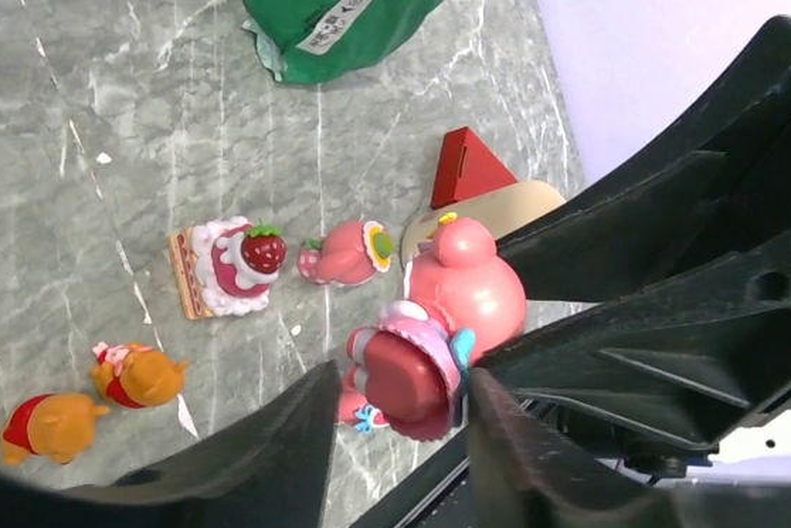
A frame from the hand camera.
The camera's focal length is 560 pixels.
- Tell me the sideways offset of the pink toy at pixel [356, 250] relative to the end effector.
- Approximately 1.4 in to the left.
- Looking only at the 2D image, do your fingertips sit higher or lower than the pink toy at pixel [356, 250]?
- In the 2D image, the fingertips appear lower than the pink toy at pixel [356, 250].
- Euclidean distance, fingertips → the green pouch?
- I estimate 10.2 in.
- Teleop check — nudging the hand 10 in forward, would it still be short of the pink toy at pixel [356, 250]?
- No
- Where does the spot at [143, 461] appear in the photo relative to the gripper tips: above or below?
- In the photo, the spot at [143, 461] is below the gripper tips.
